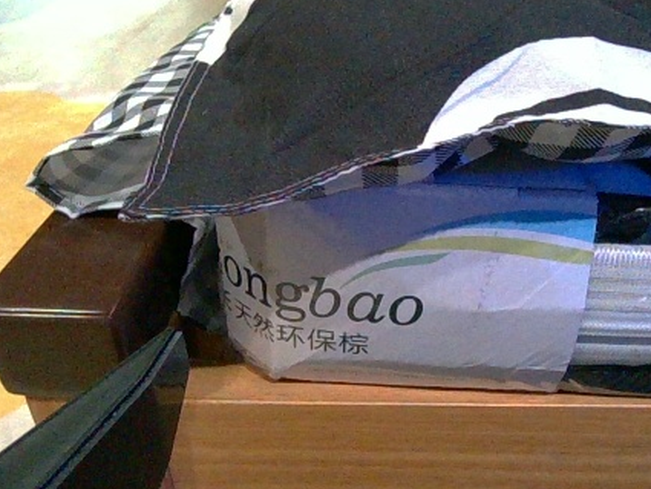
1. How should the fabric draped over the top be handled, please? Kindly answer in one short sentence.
Please grip the fabric gently by its loose edge and lift it slowly so it doesn't snag.
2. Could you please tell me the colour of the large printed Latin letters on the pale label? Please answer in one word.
Black
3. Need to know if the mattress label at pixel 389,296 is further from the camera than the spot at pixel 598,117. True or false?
True.
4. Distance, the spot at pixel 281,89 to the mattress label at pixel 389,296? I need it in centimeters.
Around 7.4 centimeters.
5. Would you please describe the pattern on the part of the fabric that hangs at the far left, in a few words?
A black-and-white checked pattern
